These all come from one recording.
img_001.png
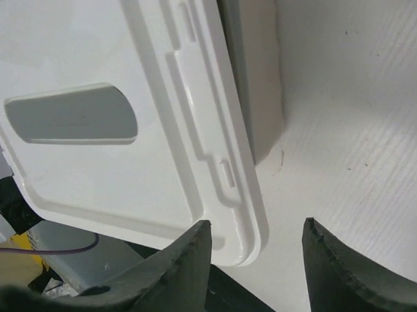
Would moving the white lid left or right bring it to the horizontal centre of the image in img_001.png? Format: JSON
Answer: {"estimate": "right"}
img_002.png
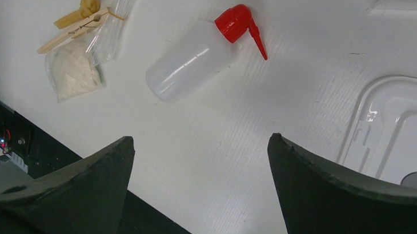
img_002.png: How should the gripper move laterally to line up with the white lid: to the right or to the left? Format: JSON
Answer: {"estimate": "right"}
